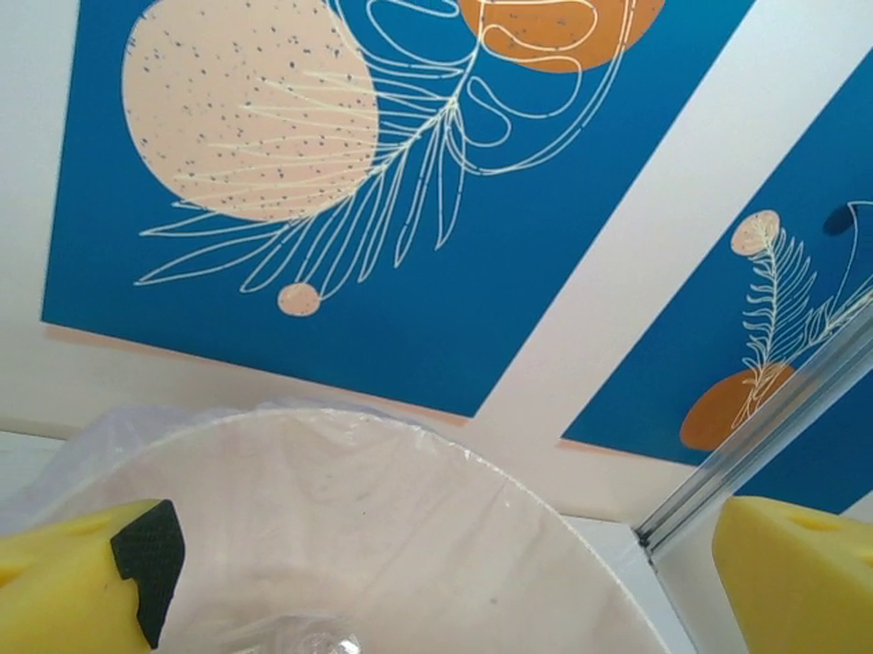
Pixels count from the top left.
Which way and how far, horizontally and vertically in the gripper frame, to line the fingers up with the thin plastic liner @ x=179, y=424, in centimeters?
Left by 10.4 cm; down by 5.4 cm
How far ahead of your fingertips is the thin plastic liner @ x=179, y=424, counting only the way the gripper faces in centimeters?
10.3 cm
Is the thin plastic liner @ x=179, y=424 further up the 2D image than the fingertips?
Yes
